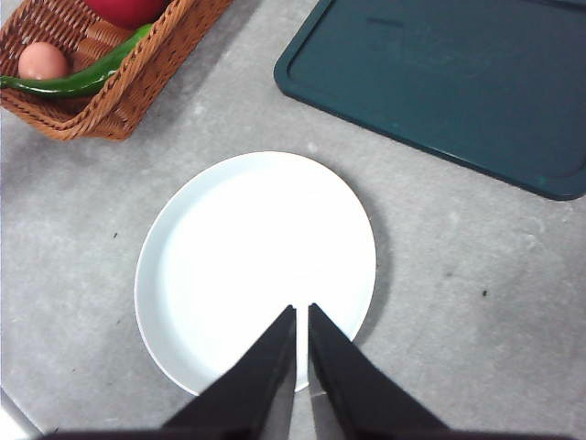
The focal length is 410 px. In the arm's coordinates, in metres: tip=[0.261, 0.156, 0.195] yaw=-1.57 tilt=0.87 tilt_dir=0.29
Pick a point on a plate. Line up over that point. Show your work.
Plate: at (265, 233)
Spot straight below the gripper: (382, 372)
Error right in the image ≈ -0.080 m
Error up in the image ≈ 0.102 m
Image right, in the arm's axes = (cos(yaw), sin(yaw)) = (cos(-1.57), sin(-1.57)) = (0.001, -1.000)
Image up, in the arm's axes = (-sin(yaw), cos(yaw)) = (1.000, 0.001)
Move = error right × image right + error up × image up = -0.080 × (0.001, -1.000) + 0.102 × (1.000, 0.001) = (0.102, 0.080) m
Target = tip + move = (0.261, 0.156) + (0.102, 0.080) = (0.363, 0.236) m
Length of the move = √(0.102² + 0.080²) = 0.130 m
Lined up before moving (within 0.02 m)? 0.130 ≥ 0.02, so no
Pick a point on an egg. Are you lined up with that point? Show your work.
Egg: at (41, 61)
Spot straight below the gripper: (382, 372)
Error right in the image ≈ -0.307 m
Error up in the image ≈ 0.291 m
Image right, in the arm's axes = (cos(yaw), sin(yaw)) = (cos(-1.57), sin(-1.57)) = (0.001, -1.000)
Image up, in the arm's axes = (-sin(yaw), cos(yaw)) = (1.000, 0.001)
Move = error right × image right + error up × image up = -0.307 × (0.001, -1.000) + 0.291 × (1.000, 0.001) = (0.291, 0.307) m
Target = tip + move = (0.261, 0.156) + (0.291, 0.307) = (0.552, 0.463) m
Length of the move = √(0.291² + 0.307²) = 0.423 m
Lined up (within 0.02 m)? 0.423 ≥ 0.02, so no
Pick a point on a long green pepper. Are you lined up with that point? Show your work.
Long green pepper: at (84, 82)
Spot straight below the gripper: (382, 372)
Error right in the image ≈ -0.255 m
Error up in the image ≈ 0.260 m
Image right, in the arm's axes = (cos(yaw), sin(yaw)) = (cos(-1.57), sin(-1.57)) = (0.001, -1.000)
Image up, in the arm's axes = (-sin(yaw), cos(yaw)) = (1.000, 0.001)
Move = error right × image right + error up × image up = -0.255 × (0.001, -1.000) + 0.260 × (1.000, 0.001) = (0.260, 0.255) m
Target = tip + move = (0.261, 0.156) + (0.260, 0.255) = (0.521, 0.411) m
Length of the move = √(0.260² + 0.255²) = 0.364 m
Lined up (within 0.02 m)? 0.364 ≥ 0.02, so no
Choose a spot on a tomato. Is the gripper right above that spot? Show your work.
Tomato: at (129, 14)
Spot straight below the gripper: (382, 372)
Error right in the image ≈ -0.218 m
Error up in the image ≈ 0.337 m
Image right, in the arm's axes = (cos(yaw), sin(yaw)) = (cos(-1.57), sin(-1.57)) = (0.001, -1.000)
Image up, in the arm's axes = (-sin(yaw), cos(yaw)) = (1.000, 0.001)
Move = error right × image right + error up × image up = -0.218 × (0.001, -1.000) + 0.337 × (1.000, 0.001) = (0.337, 0.218) m
Target = tip + move = (0.261, 0.156) + (0.337, 0.218) = (0.598, 0.374) m
Length of the move = √(0.337² + 0.218²) = 0.401 m
Lined up (within 0.02 m)? 0.401 ≥ 0.02, so no
